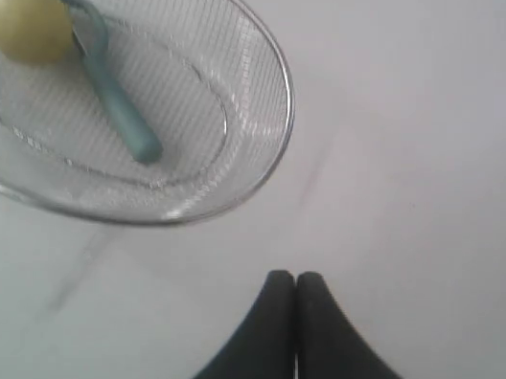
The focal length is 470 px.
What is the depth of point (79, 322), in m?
0.351
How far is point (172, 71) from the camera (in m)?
0.419
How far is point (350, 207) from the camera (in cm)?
42.3
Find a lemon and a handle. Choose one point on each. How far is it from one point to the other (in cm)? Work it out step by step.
Lemon: pixel (28, 17), depth ≈ 35.1 cm
Handle: pixel (138, 137), depth ≈ 36.9 cm
Offset in the image plane ≈ 11.4 cm
Depth offset = 36.9 - 35.1 = 1.8 cm
Distance = sqrt(offset in the image plane^2 + depth offset^2) = sqrt(11.4^2 + 1.8^2) = 11.5 cm
